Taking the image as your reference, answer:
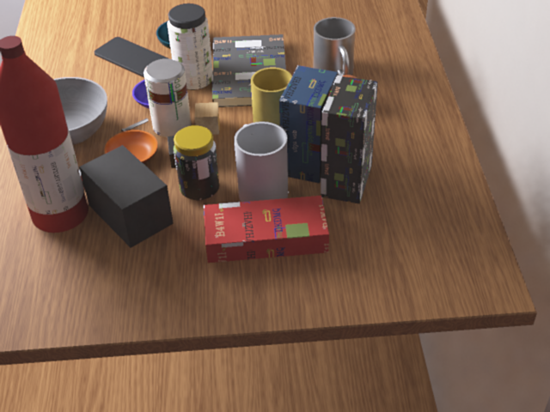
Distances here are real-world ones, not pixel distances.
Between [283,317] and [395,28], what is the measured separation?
748 millimetres

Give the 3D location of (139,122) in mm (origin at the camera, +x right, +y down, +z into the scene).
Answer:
(-235, -145, 1433)

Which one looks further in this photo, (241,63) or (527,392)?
(241,63)

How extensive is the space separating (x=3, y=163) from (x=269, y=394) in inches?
40.15

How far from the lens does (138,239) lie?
48.32 inches

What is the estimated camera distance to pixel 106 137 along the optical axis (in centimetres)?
141.3

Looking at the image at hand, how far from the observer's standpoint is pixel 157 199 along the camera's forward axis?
1207mm

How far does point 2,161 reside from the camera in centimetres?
137.6

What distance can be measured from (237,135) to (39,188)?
0.978 feet

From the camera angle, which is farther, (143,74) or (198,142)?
(143,74)

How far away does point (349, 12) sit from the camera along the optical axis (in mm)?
1680

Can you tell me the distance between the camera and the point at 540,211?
123.6 cm

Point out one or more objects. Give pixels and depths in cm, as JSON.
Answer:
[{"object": "bottle", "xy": [39, 142], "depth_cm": 113.3}, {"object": "phone", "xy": [127, 55], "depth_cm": 157.6}]

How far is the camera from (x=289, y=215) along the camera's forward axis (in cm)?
121.2

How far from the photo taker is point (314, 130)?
4.077 feet

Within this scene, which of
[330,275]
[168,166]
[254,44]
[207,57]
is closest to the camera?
[330,275]

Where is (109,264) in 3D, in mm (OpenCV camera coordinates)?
(-241, 86, 1204)

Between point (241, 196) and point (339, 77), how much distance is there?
0.236 metres
